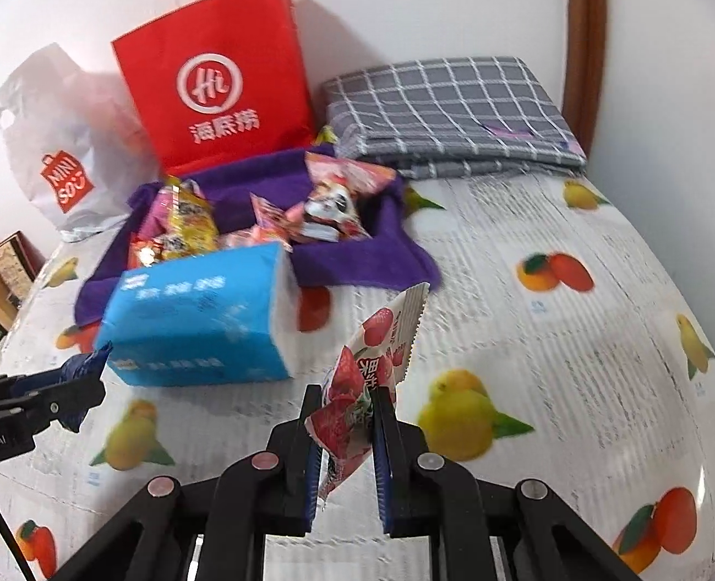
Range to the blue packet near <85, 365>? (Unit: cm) 14.9cm
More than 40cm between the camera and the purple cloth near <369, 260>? no
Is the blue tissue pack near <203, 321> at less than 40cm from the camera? yes
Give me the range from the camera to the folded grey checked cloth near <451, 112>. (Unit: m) 0.407m
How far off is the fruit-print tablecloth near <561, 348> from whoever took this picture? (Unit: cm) 22.1cm
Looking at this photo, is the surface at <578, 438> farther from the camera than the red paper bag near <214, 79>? no
